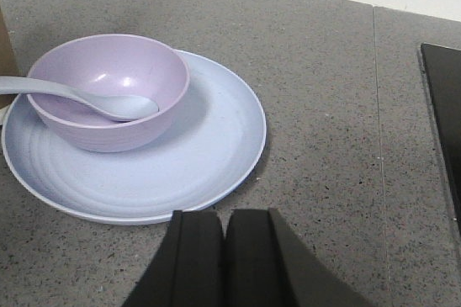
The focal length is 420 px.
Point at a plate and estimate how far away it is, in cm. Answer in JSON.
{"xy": [209, 151], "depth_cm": 36.6}
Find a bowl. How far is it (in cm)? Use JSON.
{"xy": [111, 63], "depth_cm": 40.0}
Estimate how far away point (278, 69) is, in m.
0.483
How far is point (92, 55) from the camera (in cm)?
39.1
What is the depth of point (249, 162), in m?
0.334
